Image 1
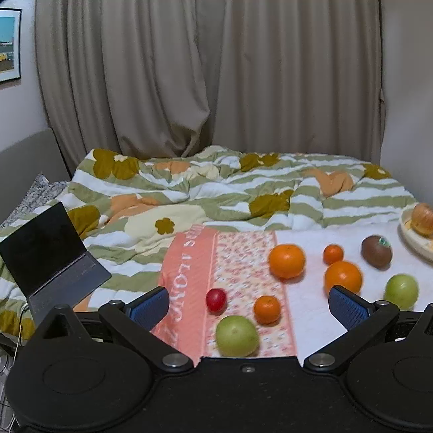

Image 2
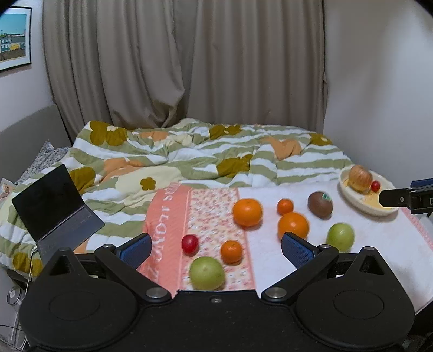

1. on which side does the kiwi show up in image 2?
right
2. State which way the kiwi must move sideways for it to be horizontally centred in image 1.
left
